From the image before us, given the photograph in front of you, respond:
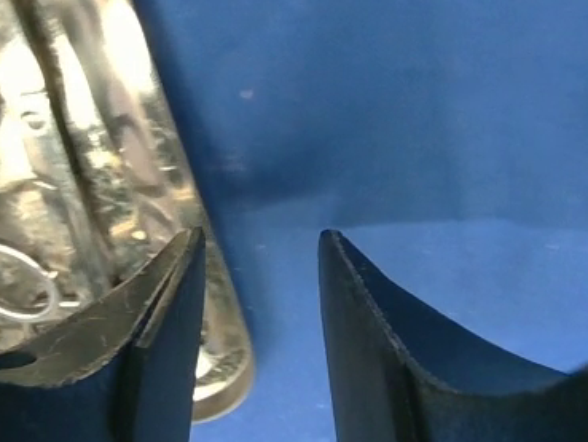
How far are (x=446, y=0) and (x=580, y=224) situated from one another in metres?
0.06

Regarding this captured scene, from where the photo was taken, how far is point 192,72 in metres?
0.13

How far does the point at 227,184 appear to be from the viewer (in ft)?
0.49

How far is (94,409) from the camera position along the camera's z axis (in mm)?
55

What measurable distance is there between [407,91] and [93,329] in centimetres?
7.9

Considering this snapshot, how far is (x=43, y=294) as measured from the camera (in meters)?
0.17

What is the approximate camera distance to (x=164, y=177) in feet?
0.48

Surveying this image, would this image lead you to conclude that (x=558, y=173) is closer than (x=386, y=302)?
No

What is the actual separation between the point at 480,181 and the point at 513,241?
2.0cm

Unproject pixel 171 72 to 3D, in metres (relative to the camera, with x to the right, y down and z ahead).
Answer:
(-0.026, -0.032, 0.132)

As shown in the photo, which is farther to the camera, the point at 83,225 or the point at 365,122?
the point at 83,225

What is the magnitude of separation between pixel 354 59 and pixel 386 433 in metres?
0.08

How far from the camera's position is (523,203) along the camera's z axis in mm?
146

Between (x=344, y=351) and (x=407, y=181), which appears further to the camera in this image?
(x=407, y=181)

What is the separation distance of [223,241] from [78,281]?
0.139ft

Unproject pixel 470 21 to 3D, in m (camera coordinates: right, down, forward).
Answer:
(0.034, -0.039, 0.120)

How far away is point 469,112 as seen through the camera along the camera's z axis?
0.435ft

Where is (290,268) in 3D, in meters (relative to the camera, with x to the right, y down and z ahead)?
(-0.001, 0.012, 0.165)

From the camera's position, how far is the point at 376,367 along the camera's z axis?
0.07m

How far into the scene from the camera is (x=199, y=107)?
13.7 centimetres

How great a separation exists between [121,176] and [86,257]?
0.03 metres

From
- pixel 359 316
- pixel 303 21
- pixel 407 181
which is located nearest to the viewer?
pixel 359 316

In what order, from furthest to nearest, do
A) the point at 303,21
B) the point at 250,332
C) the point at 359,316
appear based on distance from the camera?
the point at 250,332 > the point at 303,21 > the point at 359,316
